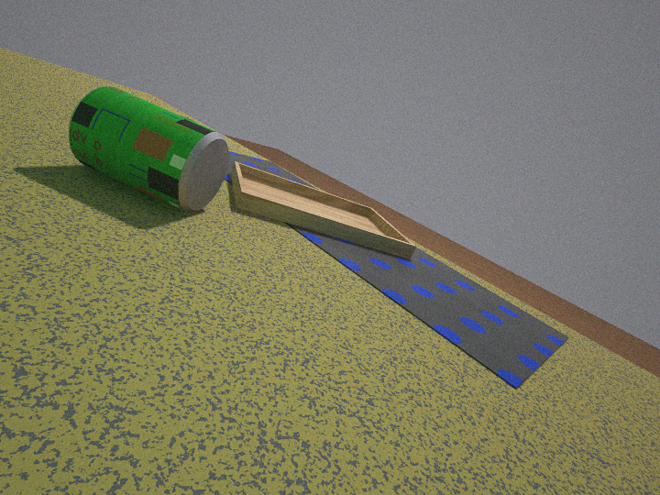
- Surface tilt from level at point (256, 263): 0°
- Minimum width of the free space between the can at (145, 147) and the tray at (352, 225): 1.2 inches
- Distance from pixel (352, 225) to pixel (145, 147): 11.3 inches
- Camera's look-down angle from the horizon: 17°
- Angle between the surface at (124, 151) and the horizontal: 88°
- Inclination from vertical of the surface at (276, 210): 0°
